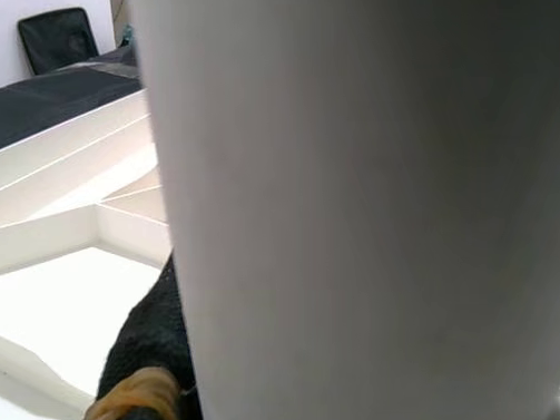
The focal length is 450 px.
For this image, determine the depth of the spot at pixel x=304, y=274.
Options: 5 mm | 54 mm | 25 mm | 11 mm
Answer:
54 mm
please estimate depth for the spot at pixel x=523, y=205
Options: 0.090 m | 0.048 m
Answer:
0.048 m
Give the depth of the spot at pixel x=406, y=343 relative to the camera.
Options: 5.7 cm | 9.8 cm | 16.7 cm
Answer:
5.7 cm
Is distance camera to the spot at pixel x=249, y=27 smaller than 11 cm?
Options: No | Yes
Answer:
Yes
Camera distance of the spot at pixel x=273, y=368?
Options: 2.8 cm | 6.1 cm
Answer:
6.1 cm
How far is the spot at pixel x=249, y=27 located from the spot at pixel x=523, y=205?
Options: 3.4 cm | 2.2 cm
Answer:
3.4 cm
